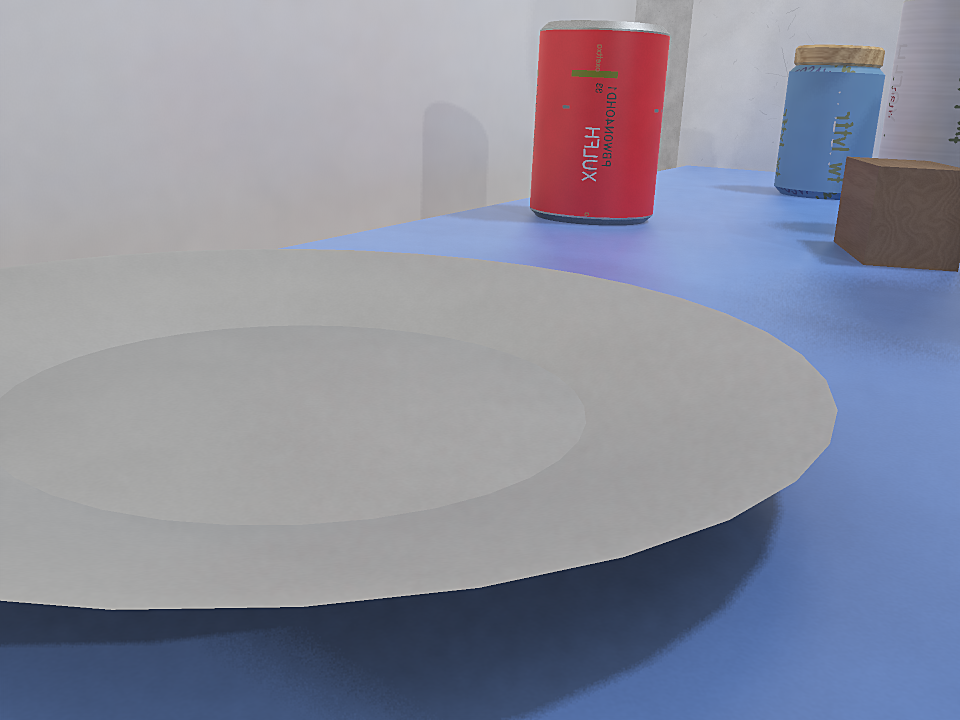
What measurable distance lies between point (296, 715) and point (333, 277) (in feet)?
0.628

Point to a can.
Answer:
(598, 121)

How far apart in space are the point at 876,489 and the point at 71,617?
0.466ft

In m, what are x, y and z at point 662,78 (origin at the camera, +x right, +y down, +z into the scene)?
(0.103, -0.159, 0.513)

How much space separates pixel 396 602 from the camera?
0.129m

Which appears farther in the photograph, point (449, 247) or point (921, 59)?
point (921, 59)

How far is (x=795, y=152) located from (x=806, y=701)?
685 millimetres

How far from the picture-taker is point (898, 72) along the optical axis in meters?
0.516

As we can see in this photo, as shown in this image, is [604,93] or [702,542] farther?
[604,93]

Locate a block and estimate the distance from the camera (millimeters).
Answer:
(900, 213), 419 millimeters

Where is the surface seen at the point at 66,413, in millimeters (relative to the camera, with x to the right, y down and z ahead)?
(-84, 11, 184)

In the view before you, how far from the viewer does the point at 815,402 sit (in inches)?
6.61

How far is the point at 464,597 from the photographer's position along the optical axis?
0.132 metres

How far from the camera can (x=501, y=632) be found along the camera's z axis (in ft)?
0.405

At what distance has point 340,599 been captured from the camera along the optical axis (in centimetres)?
9.6

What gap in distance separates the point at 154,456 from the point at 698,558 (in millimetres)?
97

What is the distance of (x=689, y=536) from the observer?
153 mm

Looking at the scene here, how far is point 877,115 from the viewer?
71.9 centimetres

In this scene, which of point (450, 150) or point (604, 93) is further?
point (450, 150)
